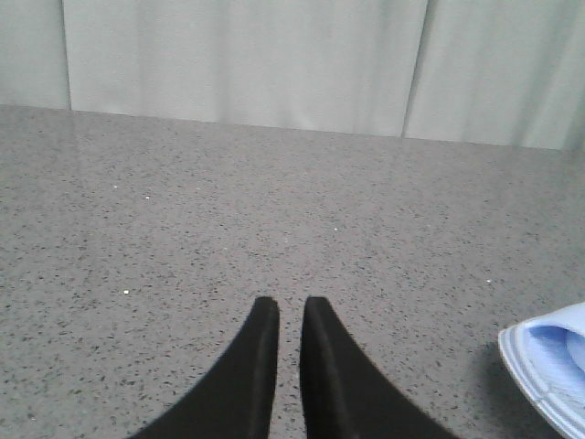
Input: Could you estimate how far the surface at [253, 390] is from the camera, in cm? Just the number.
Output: 7.3
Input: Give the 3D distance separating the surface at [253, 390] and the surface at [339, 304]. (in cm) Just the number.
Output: 24.8
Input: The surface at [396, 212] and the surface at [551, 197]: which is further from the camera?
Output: surface at [551, 197]
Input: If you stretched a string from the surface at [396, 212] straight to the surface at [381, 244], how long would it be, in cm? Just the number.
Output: 6.5
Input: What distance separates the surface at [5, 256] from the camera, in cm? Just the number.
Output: 31.2
